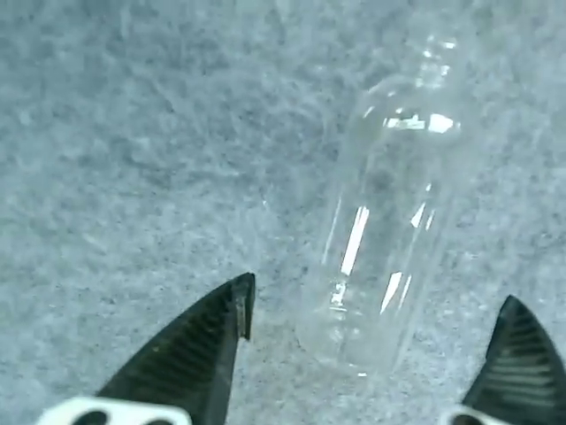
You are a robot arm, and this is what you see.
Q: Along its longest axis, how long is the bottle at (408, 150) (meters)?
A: It's about 0.140 m long.
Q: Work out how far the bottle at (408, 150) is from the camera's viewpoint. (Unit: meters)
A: Roughly 0.147 m.
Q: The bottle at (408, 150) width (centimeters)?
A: Something like 4.8 cm.
